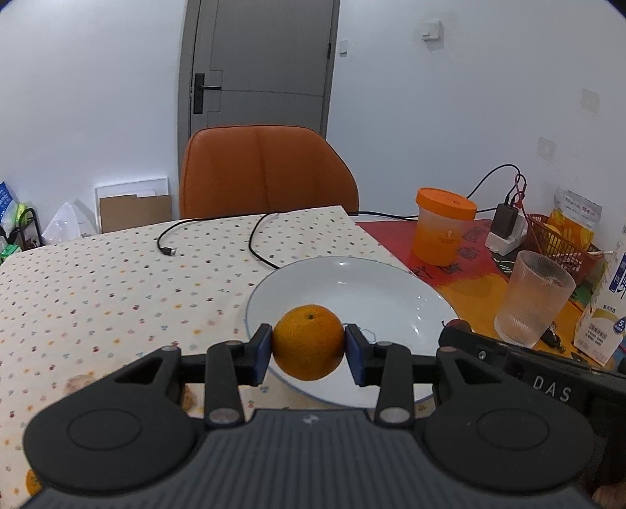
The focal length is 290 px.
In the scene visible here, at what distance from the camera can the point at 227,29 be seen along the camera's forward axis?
3.811 feet

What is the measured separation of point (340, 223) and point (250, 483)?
0.52m

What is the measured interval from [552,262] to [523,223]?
291 millimetres

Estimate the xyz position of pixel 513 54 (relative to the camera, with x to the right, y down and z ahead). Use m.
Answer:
(0.589, -0.605, 0.524)

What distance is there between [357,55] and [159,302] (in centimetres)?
153.3

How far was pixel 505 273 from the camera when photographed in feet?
1.47

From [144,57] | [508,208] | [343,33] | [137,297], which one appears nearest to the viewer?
[137,297]

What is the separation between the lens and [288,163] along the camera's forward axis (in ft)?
2.32

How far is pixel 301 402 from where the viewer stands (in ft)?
0.70

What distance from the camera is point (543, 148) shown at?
54.7 centimetres

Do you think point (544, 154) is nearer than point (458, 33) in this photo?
Yes

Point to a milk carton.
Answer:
[607,313]

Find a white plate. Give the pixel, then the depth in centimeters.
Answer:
[376, 290], 33.2 centimeters

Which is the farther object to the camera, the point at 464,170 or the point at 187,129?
the point at 187,129

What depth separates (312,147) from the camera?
0.72 metres

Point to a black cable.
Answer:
[250, 240]

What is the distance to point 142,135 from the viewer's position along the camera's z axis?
4.262 feet

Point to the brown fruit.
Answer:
[459, 324]

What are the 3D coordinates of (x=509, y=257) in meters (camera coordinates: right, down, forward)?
(0.420, -0.009, 0.511)

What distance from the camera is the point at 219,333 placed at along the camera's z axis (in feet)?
0.89

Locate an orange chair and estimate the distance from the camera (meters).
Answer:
[266, 172], 0.691 meters

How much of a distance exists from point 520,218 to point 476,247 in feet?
0.43
